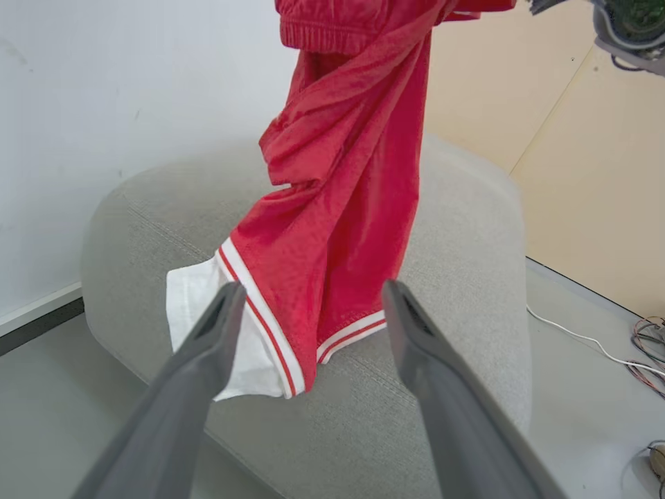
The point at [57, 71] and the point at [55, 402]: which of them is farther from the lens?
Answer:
point at [55, 402]
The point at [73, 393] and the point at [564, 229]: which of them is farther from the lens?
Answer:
point at [564, 229]
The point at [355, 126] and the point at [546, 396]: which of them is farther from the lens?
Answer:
point at [546, 396]
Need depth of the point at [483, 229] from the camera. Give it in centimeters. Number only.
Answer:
58.3
